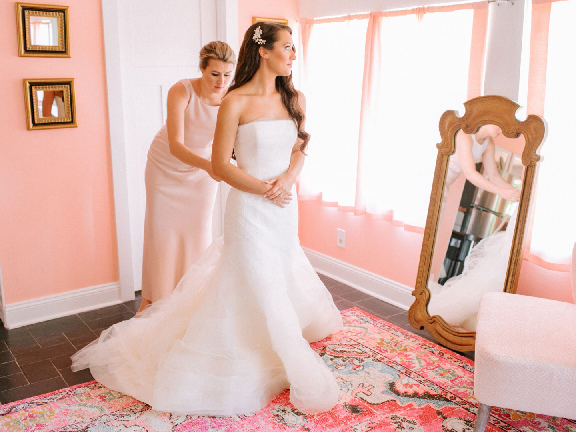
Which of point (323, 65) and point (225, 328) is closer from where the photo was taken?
point (225, 328)

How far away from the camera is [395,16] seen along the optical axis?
3.57m

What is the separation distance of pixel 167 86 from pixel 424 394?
2708 mm

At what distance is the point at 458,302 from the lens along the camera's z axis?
3193mm

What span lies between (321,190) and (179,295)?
1.94 metres

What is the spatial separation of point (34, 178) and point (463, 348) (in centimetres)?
277

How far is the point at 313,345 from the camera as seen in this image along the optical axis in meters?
3.22

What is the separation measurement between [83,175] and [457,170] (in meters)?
2.35

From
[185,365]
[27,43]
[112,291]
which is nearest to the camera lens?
[185,365]

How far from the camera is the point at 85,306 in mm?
3775

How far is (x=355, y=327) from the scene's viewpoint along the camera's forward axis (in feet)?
11.4

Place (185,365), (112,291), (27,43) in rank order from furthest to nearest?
(112,291) > (27,43) > (185,365)

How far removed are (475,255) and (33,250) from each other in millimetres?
2709

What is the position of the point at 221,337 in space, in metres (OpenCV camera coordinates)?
(-0.31, 0.56, 2.54)

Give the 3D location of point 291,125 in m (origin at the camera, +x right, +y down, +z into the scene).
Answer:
(0.02, -0.43, 2.61)

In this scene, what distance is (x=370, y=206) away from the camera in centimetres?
393

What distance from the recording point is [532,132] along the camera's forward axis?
2.76 m

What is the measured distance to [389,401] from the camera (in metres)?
2.66

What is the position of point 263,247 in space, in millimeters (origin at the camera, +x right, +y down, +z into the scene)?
(-115, 149, 2612)

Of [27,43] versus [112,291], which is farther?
[112,291]

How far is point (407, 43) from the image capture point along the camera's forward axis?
3.52 metres

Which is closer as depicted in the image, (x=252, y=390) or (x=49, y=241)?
(x=252, y=390)

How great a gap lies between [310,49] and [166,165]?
1792 millimetres
